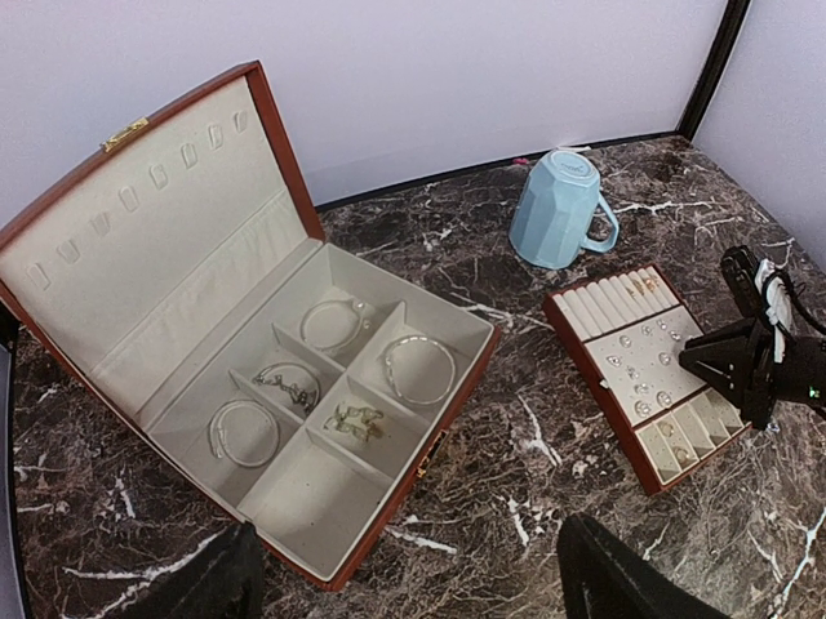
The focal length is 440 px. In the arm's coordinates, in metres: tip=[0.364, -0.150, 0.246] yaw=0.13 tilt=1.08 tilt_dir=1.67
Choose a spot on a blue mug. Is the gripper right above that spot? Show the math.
Blue mug: at (560, 200)
Going straight down, the gripper lands at: (393, 586)
Error right in the image: about 0.155 m
Error up in the image: about 0.312 m
Image right, in the arm's axes = (cos(yaw), sin(yaw)) = (cos(0.13), sin(0.13)) = (0.992, 0.130)
Image up, in the arm's axes = (-sin(yaw), cos(yaw)) = (-0.130, 0.992)
Move = error right * image right + error up * image up = 0.155 * (0.992, 0.130) + 0.312 * (-0.130, 0.992) = (0.113, 0.330) m
Target = tip + move = (0.364, -0.150) + (0.113, 0.330) = (0.477, 0.180) m
Length of the move = sqrt(0.113^2 + 0.330^2) = 0.349 m
Lined up (within 0.02 m)? 0.349 >= 0.02, so no
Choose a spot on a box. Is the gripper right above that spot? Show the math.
Box: at (173, 270)
Going straight down, the gripper lands at: (393, 586)
Error right in the image: about -0.161 m
Error up in the image: about 0.186 m
Image right, in the arm's axes = (cos(yaw), sin(yaw)) = (cos(0.13), sin(0.13)) = (0.992, 0.130)
Image up, in the arm's axes = (-sin(yaw), cos(yaw)) = (-0.130, 0.992)
Move = error right * image right + error up * image up = -0.161 * (0.992, 0.130) + 0.186 * (-0.130, 0.992) = (-0.184, 0.164) m
Target = tip + move = (0.364, -0.150) + (-0.184, 0.164) = (0.180, 0.014) m
Length of the move = sqrt((-0.184)^2 + 0.164^2) = 0.246 m
Lined up (within 0.02 m)? 0.246 >= 0.02, so no
